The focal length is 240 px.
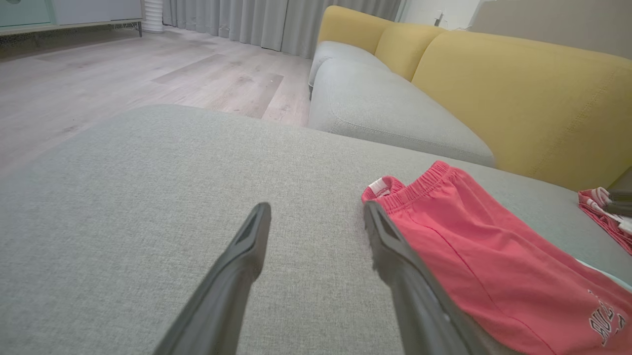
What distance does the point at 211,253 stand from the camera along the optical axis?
0.199 meters

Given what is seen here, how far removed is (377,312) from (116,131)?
0.397 metres

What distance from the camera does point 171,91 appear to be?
1.411 m

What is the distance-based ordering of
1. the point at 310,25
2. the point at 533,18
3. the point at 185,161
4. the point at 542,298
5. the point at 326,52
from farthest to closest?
the point at 310,25 → the point at 326,52 → the point at 533,18 → the point at 185,161 → the point at 542,298

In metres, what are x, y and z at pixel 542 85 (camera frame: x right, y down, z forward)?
(0.669, -0.304, 0.677)

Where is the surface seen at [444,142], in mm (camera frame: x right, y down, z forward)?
(376, -132, 698)

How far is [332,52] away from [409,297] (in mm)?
2039

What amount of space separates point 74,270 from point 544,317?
1.203 ft

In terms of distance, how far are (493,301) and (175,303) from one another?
0.245 meters

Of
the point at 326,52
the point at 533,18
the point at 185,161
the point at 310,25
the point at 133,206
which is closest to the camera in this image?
the point at 133,206

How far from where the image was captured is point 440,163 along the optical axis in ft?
0.806

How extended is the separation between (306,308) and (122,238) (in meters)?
0.162

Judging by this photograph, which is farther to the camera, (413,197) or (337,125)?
(337,125)

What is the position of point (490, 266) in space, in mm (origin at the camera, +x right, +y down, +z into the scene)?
(141, 64, 191)

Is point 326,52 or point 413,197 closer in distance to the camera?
point 413,197

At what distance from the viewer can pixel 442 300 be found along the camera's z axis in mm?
62

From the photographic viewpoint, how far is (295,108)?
165.0cm

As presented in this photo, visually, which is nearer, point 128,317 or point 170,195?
point 128,317

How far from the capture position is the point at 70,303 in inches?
5.97

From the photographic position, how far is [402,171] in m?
0.376

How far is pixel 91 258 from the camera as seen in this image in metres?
0.177

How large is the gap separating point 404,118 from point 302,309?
684 millimetres

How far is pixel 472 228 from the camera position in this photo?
20.9 cm
